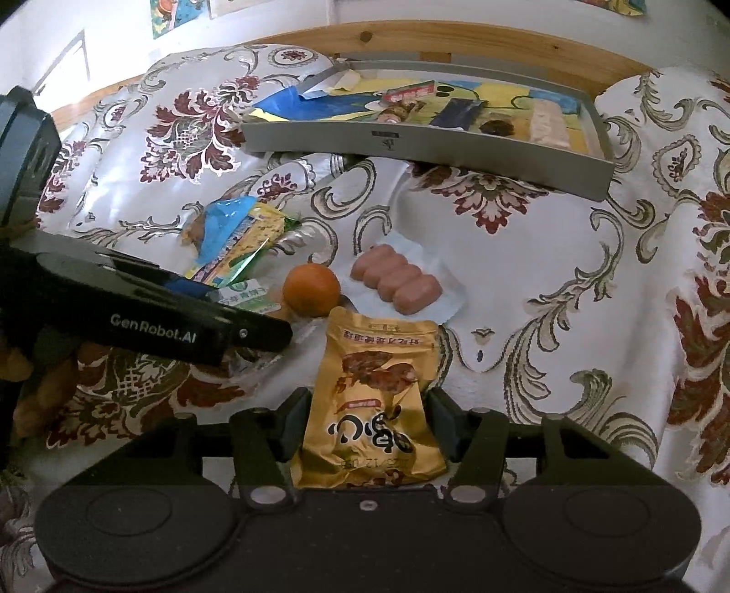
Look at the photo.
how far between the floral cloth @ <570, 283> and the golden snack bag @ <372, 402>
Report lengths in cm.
15.8
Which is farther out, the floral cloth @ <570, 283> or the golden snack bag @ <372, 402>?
floral cloth
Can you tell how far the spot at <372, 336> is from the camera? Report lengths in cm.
16.8
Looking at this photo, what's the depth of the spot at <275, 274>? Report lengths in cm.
25.2
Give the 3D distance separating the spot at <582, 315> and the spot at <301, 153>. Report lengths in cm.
30.0
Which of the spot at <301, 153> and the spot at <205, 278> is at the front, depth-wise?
spot at <205, 278>
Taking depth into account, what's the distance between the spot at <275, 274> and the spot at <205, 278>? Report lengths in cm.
5.6
